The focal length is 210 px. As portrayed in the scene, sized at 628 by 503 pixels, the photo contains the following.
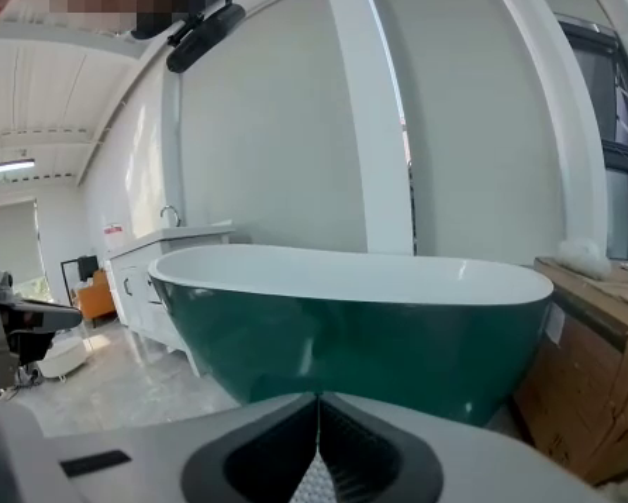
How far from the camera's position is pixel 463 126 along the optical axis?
85.4 cm

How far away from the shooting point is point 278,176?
4.302 feet

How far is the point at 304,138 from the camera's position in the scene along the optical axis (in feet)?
3.95

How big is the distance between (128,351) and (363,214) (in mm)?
2103

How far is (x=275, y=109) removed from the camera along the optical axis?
49.49 inches

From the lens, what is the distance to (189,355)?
96.6 centimetres

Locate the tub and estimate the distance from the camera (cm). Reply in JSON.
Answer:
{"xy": [356, 317], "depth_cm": 35.1}

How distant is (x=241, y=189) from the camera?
4.741 ft

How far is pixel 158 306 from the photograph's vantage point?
1026mm

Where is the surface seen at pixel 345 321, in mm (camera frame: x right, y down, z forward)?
(56, 123, 359)

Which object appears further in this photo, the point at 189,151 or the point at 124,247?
the point at 189,151

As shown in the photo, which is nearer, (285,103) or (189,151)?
(285,103)

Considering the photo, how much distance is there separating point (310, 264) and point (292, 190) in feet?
1.65

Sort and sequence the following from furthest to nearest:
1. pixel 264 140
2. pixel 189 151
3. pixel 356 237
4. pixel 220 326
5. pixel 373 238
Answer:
pixel 189 151 → pixel 264 140 → pixel 356 237 → pixel 373 238 → pixel 220 326

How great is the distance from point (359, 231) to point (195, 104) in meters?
1.77

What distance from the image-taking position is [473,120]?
0.83 meters

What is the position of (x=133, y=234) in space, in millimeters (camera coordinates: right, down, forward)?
(-2044, -264, 2032)

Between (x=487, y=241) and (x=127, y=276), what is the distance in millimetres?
2120
